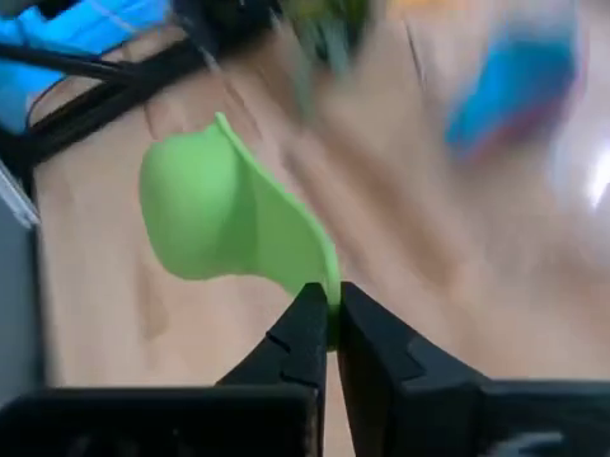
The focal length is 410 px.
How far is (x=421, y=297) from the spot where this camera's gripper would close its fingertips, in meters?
0.261

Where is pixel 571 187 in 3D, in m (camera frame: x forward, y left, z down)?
(0.358, -0.227, -0.035)

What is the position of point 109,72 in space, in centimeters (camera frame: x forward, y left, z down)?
(55.0, 26.5, -21.1)

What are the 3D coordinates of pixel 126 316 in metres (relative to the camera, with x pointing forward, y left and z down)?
(0.428, 0.188, 0.093)

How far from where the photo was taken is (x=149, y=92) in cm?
58.9

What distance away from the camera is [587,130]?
0.376 m

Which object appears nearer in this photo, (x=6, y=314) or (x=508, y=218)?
(x=508, y=218)

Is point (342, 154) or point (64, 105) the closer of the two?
point (342, 154)

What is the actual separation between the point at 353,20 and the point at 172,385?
0.432 m

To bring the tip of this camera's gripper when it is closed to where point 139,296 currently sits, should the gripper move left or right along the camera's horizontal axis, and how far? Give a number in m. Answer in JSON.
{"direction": "left", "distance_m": 0.184}

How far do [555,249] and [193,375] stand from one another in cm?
33.0

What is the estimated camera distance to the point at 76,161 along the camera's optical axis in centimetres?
57.1

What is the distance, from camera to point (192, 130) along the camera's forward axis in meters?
0.531

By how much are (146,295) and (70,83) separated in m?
0.431

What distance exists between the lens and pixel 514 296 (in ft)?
1.085

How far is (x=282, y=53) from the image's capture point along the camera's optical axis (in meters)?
0.547

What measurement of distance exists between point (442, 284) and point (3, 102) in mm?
648

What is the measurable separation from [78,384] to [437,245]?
0.377 meters

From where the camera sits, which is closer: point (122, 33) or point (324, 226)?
point (324, 226)

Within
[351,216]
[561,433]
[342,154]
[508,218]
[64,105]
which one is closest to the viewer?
[561,433]

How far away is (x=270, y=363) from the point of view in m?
0.064

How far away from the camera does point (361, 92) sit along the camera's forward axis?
477mm

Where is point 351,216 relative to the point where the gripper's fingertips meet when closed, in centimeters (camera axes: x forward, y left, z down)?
(29.7, -3.8, -3.1)

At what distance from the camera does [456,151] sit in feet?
1.330

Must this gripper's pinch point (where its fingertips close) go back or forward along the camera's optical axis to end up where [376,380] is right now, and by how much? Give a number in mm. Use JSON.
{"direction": "back", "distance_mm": 43}

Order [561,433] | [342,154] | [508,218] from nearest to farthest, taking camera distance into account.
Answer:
1. [561,433]
2. [508,218]
3. [342,154]
